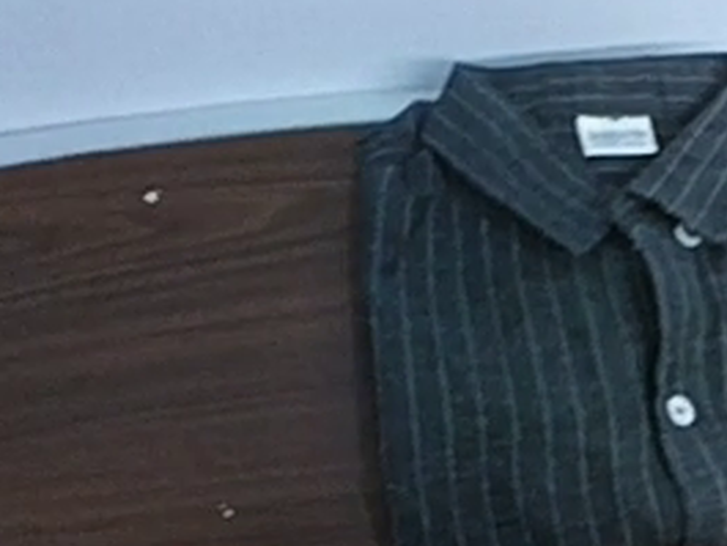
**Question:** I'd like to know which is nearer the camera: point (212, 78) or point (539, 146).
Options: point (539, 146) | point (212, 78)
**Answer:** point (539, 146)

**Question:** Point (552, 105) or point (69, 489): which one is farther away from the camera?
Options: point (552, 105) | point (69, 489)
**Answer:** point (552, 105)

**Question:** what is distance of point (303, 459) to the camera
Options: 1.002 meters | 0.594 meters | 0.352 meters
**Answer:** 0.352 meters

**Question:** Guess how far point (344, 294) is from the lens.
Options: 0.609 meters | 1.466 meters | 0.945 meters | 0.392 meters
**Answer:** 0.392 meters

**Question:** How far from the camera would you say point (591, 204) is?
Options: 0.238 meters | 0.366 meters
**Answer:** 0.366 meters

